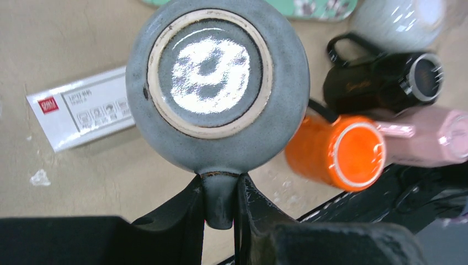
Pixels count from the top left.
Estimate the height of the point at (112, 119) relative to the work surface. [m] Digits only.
0.035
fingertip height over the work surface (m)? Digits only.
0.141
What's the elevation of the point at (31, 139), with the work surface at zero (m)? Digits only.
0.000
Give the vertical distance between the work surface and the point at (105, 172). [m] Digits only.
0.000
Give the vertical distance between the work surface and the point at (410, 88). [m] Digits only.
0.110
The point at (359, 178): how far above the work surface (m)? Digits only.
0.084
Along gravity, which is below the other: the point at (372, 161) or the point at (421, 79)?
point at (372, 161)
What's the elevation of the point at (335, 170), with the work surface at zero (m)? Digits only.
0.084
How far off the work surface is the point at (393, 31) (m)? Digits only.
0.068
